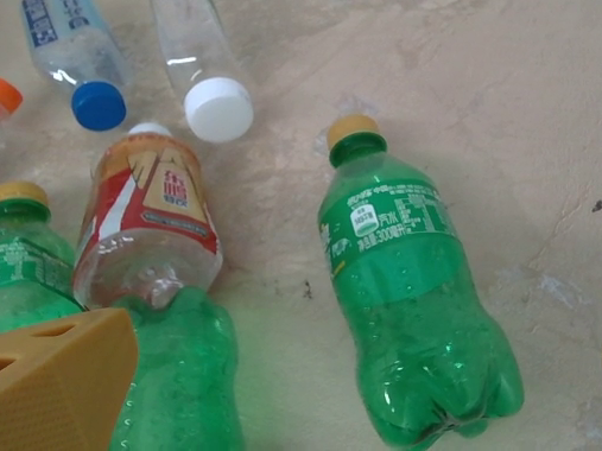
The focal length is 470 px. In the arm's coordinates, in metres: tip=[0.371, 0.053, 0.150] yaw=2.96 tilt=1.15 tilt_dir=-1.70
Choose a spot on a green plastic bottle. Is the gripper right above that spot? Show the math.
Green plastic bottle: at (437, 368)
Where the gripper would land: (400, 419)
Gap right in the picture ~ 0.013 m
Gap up in the picture ~ 0.016 m
Picture right, in the arm's axes = (cos(yaw), sin(yaw)) = (cos(2.96), sin(2.96)) = (-0.984, 0.181)
Picture up, in the arm's axes = (-sin(yaw), cos(yaw)) = (-0.181, -0.984)
Move = gap right * picture right + gap up * picture up = 0.013 * (-0.984, 0.181) + 0.016 * (-0.181, -0.984) = (-0.016, -0.013) m
Goal = tip + move = (0.371, 0.053) + (-0.016, -0.013) = (0.355, 0.040) m
Length of the move = sqrt((-0.016)**2 + (-0.013)**2) = 0.021 m
Lined up (within 0.02 m)? 0.021 >= 0.02, so no
